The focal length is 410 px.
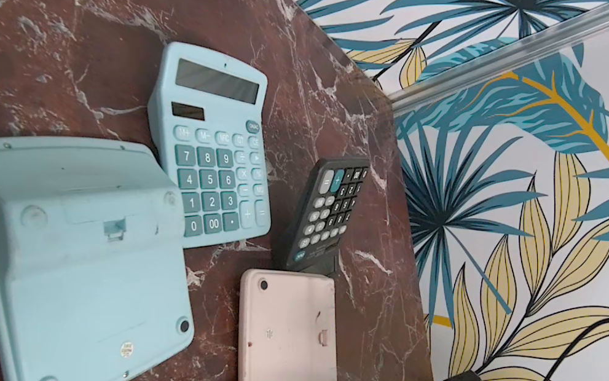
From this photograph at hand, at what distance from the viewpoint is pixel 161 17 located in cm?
37.3

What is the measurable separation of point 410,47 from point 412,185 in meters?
0.27

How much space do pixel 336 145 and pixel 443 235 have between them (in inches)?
13.95

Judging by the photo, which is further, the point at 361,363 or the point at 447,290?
the point at 447,290

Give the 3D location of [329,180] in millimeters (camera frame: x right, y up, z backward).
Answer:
(25, 8, -398)

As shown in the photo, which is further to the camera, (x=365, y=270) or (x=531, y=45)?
(x=531, y=45)

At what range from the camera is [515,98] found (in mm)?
806

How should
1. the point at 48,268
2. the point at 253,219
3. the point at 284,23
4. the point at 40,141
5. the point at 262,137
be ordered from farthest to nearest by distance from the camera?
1. the point at 284,23
2. the point at 262,137
3. the point at 253,219
4. the point at 40,141
5. the point at 48,268

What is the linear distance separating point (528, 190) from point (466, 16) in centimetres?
31.4

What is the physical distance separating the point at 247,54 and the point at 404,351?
0.47m

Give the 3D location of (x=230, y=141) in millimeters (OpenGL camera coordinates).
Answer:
(-65, 40, -374)

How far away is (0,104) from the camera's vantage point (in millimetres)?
246

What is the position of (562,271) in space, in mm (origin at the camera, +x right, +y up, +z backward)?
(448, -132, -695)

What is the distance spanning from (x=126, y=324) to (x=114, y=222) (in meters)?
0.06

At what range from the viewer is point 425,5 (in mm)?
690

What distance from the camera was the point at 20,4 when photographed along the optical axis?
272 mm

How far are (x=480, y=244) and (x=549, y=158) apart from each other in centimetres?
18.9

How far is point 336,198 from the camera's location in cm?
43.5

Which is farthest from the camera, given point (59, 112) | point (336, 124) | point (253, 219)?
point (336, 124)

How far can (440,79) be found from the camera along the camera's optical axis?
0.88 m

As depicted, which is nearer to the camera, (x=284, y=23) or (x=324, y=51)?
(x=284, y=23)

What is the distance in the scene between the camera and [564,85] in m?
0.76

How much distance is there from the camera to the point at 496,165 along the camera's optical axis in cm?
79.8
